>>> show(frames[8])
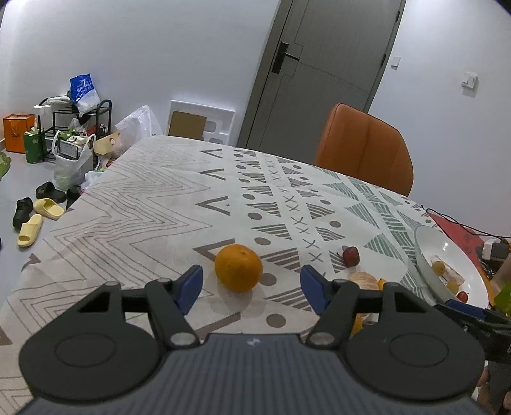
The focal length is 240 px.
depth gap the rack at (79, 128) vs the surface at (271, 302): 1060 millimeters
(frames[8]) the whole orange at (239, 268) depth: 193 millimeters
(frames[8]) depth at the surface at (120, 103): 1402 millimeters
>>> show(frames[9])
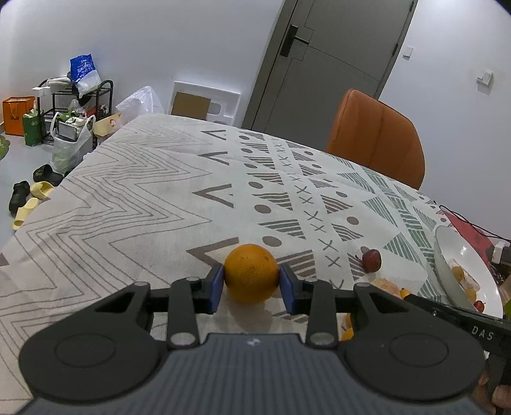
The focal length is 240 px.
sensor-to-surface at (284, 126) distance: 1610 millimeters
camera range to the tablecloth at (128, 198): 207 millimeters
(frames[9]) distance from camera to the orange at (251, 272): 137 millimeters
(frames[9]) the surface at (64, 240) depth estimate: 147 millimeters
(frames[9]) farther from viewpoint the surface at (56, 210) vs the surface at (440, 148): The surface at (440, 148)
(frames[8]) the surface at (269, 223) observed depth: 296 millimeters
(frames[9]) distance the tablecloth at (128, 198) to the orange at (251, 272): 147 millimeters
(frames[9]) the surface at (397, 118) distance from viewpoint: 707 millimeters
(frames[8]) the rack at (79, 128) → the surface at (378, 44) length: 2264 millimeters
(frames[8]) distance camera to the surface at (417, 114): 1077 millimeters
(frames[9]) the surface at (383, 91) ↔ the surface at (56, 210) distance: 1923 millimeters
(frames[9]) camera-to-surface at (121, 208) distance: 193 millimeters
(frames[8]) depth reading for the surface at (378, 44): 1254 millimeters
